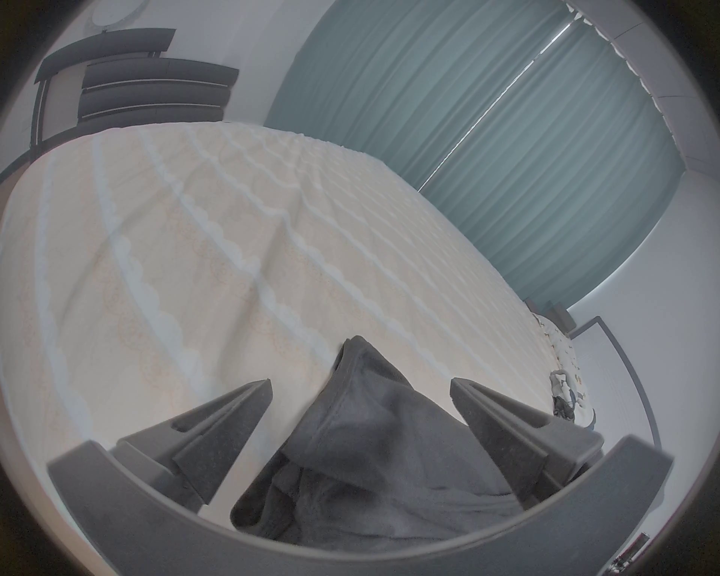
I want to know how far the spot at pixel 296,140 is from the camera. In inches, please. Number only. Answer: 17.4
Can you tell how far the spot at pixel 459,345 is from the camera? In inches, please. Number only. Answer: 10.4
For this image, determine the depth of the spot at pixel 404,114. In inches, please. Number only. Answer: 45.1
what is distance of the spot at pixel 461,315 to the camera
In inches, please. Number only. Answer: 13.0
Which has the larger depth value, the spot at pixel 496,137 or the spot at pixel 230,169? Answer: spot at pixel 496,137
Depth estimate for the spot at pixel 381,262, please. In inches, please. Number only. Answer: 10.8
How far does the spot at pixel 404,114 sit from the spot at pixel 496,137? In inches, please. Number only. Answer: 27.4
